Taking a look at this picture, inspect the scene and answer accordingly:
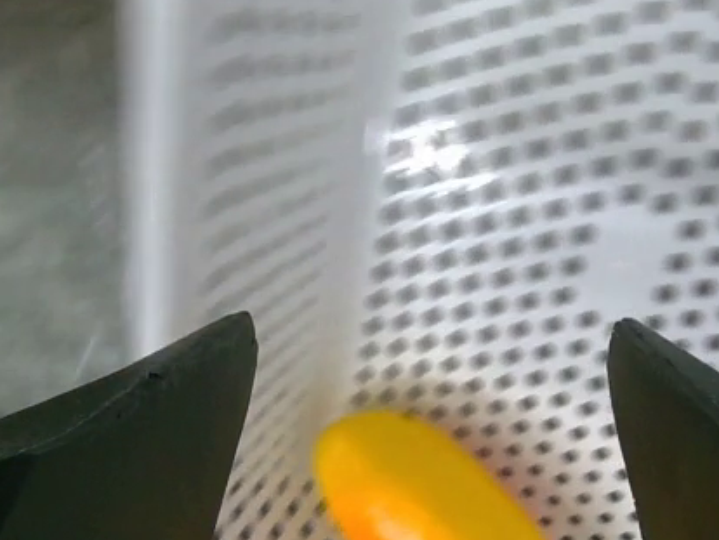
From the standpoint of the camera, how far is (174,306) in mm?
181

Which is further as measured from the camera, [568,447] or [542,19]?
[568,447]

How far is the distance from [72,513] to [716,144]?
186 mm

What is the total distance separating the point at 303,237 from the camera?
214mm

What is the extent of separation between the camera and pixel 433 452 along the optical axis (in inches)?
9.62

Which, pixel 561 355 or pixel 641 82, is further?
pixel 561 355

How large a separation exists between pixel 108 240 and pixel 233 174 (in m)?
0.143

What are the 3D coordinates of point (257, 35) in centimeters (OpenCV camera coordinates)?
(-2.4, -5.7, 16.8)

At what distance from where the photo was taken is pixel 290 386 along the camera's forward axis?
253mm

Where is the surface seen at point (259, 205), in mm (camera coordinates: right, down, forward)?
(-26, -17, 189)

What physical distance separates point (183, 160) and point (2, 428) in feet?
0.268

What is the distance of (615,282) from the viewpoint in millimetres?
220

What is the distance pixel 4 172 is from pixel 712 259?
0.280m

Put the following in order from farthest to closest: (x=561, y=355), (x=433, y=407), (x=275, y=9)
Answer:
(x=433, y=407) → (x=561, y=355) → (x=275, y=9)

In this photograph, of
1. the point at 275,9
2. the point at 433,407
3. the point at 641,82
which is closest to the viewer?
the point at 275,9

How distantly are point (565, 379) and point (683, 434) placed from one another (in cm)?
15.1

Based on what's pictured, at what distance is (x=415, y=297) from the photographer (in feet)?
0.821

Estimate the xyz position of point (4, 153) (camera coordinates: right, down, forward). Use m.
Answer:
(-0.144, -0.048, 0.299)

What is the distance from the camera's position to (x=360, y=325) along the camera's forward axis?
0.865ft

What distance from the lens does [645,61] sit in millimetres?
188

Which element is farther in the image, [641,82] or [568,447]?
[568,447]

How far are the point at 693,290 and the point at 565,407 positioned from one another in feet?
0.216

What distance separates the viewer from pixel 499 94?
20.8 centimetres
